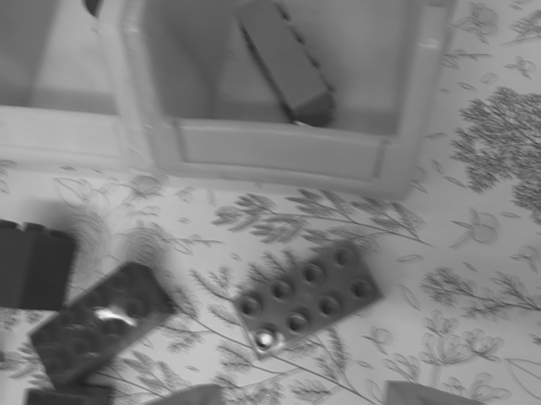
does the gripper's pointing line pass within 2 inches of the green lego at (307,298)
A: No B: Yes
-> B
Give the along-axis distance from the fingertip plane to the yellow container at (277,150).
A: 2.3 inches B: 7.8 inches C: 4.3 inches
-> C
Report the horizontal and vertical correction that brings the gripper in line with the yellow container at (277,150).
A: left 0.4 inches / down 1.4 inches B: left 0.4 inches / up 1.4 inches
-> B
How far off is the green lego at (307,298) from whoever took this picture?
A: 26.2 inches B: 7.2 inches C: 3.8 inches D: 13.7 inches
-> B
